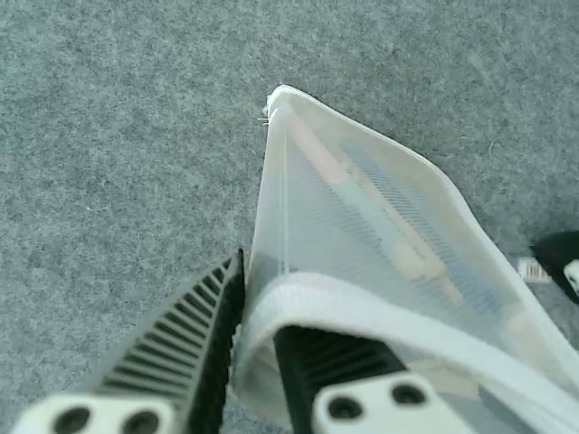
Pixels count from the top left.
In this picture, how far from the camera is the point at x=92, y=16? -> Estimated at 25.3 cm.
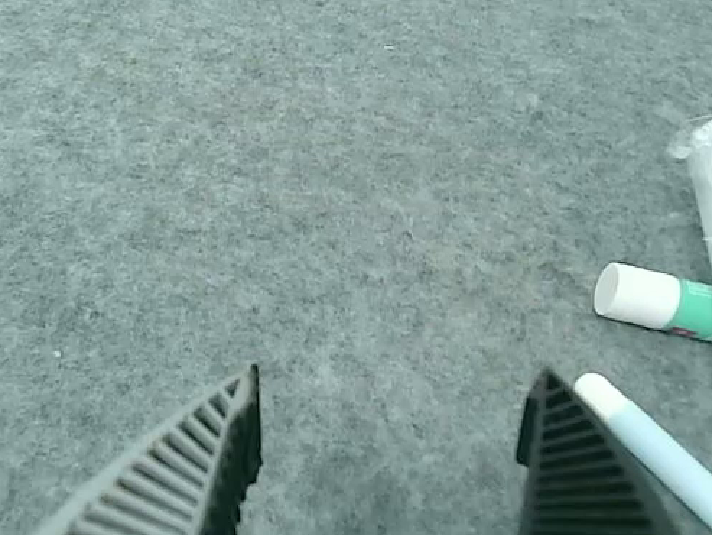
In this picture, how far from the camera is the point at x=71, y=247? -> Estimated at 21.8 cm.
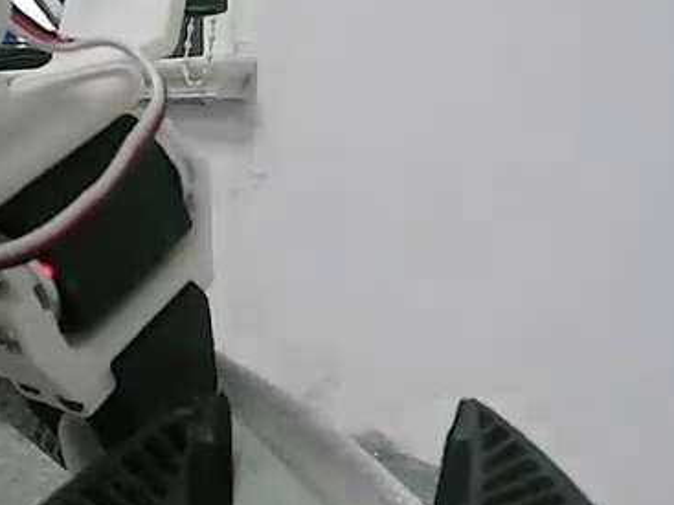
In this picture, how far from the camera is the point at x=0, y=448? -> Estimated at 50.9 cm.
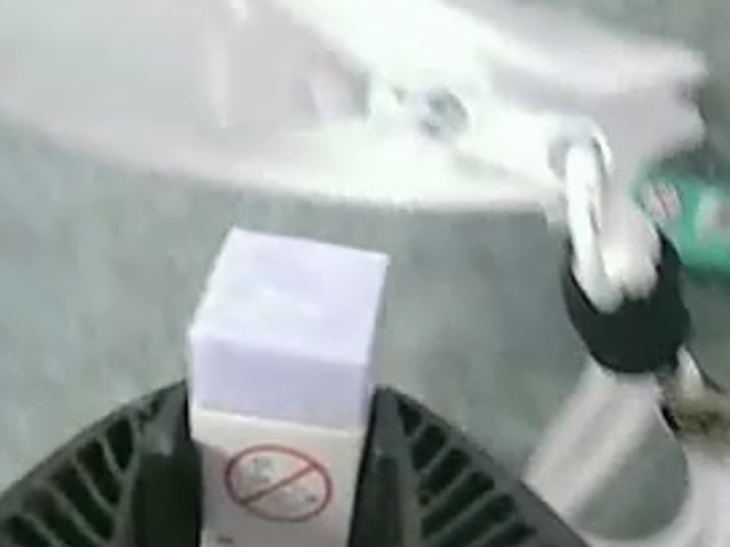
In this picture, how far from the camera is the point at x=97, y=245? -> Estimated at 37.1 cm.
